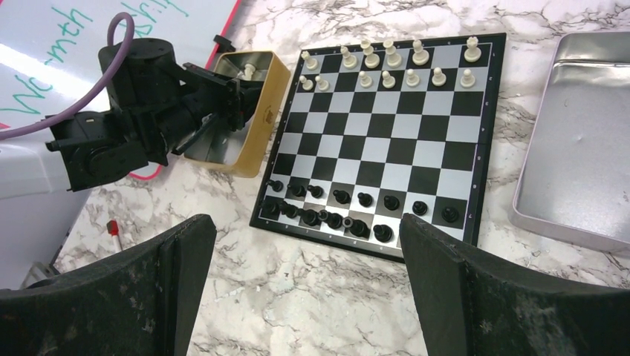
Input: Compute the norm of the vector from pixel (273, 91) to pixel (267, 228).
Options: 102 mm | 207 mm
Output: 207 mm
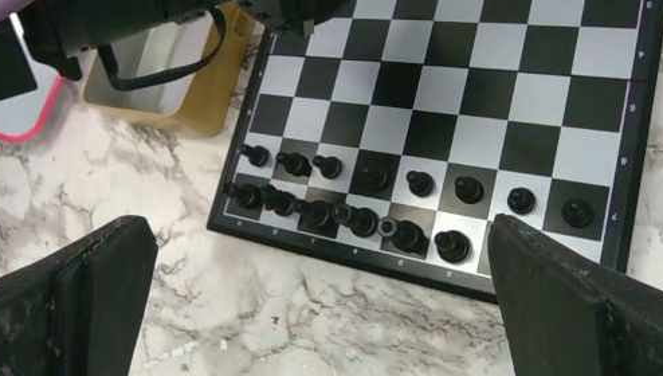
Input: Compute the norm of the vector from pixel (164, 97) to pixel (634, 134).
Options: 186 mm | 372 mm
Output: 372 mm
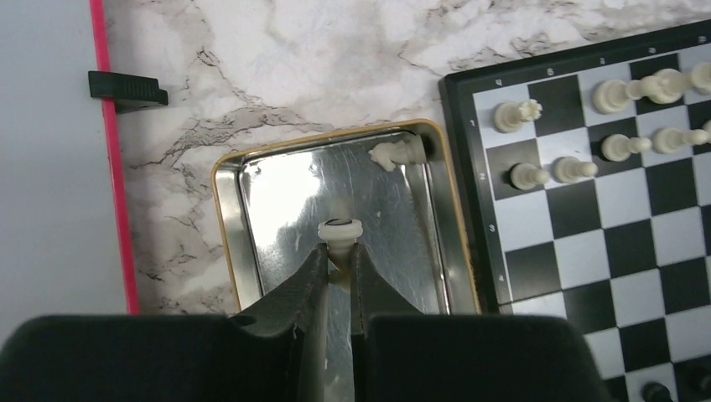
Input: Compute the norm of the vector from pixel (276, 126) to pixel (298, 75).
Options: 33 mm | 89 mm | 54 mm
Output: 33 mm
